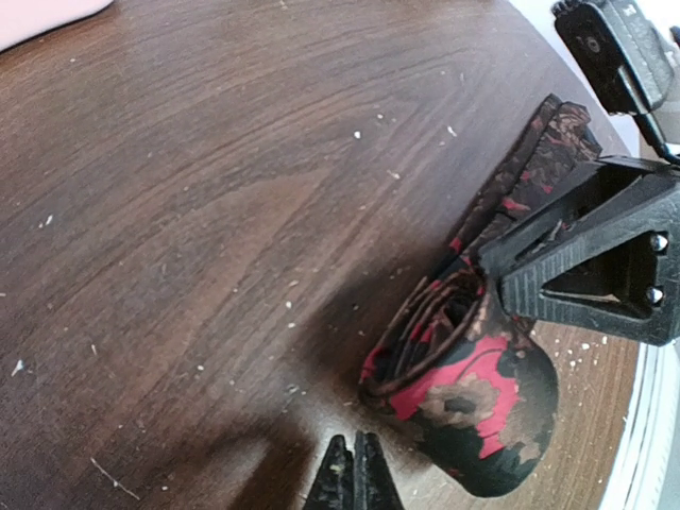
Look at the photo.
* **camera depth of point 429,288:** 137 millimetres
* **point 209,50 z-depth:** 135 millimetres
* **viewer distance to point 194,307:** 104 millimetres
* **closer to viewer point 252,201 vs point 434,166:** Point 252,201
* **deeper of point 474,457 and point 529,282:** Point 529,282
